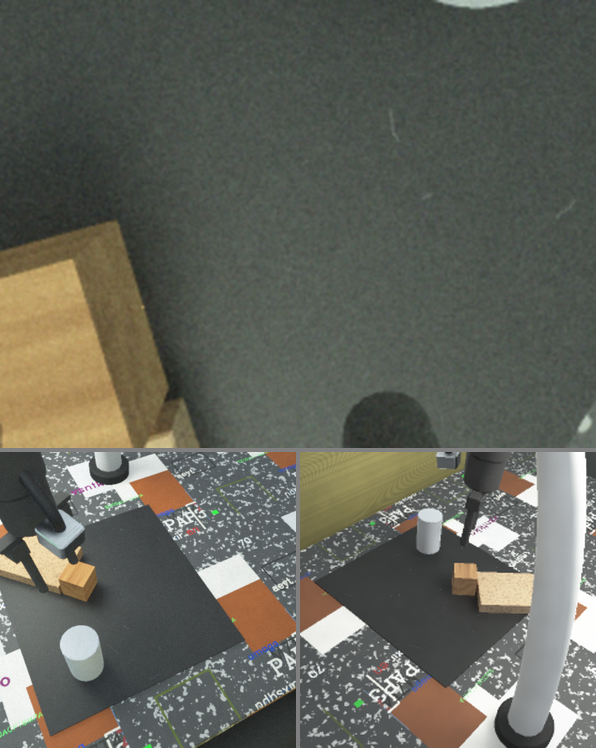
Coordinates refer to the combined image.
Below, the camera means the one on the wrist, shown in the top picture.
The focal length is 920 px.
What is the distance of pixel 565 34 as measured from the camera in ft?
0.720

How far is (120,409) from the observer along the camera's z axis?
0.189 m

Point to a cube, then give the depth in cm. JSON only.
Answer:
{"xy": [34, 356], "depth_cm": 18.7}

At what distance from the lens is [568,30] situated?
219 millimetres

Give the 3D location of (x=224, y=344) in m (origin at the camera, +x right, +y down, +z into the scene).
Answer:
(-0.019, 0.030, 0.233)

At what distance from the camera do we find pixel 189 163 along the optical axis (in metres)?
0.225

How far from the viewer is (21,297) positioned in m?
0.185

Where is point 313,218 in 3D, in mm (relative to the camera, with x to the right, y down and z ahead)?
(4, -1, 228)

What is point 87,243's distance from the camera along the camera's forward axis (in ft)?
0.658

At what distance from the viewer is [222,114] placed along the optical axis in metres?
0.223

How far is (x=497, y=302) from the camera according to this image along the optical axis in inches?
9.11
